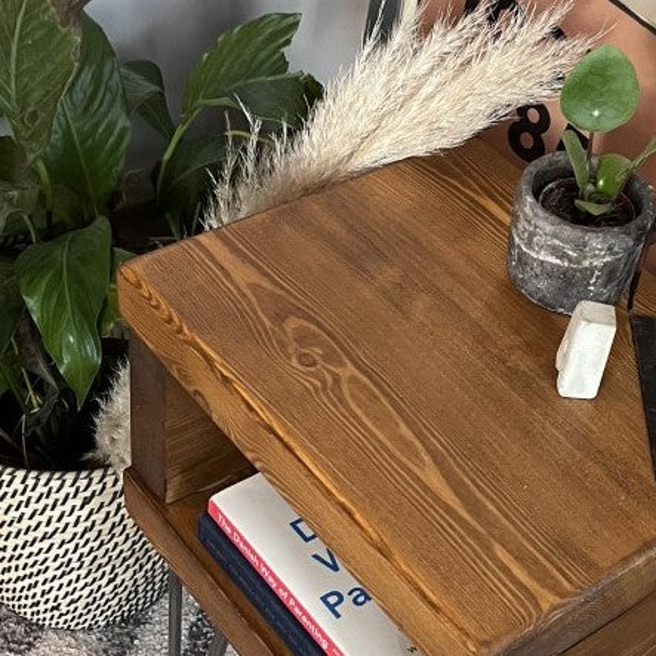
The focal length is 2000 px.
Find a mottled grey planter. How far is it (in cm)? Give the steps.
Location: (572, 246)
Endpoints: (511, 222), (636, 265)
Apparent span = √((636 − 511)² + (265 − 222)²) = 132 px
True span ≈ 8.5 cm
Depth = focal length × true span / apparent span = 2000 × 8.5 / 132 = 128.8 cm
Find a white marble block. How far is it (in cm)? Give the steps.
Location: (585, 350)
Endpoints: (572, 397), (598, 302)
Apparent span = √((598 − 572)² + (397 − 302)²) = 98 px
True span ≈ 6.1 cm
Depth = focal length × true span / apparent span = 2000 × 6.1 / 98 = 124.5 cm
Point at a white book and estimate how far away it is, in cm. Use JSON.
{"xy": [325, 598], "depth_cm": 134.7}
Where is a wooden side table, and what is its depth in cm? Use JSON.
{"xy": [446, 513], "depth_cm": 119.5}
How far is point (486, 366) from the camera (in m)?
1.28
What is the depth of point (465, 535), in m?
1.19
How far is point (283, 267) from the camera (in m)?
1.32
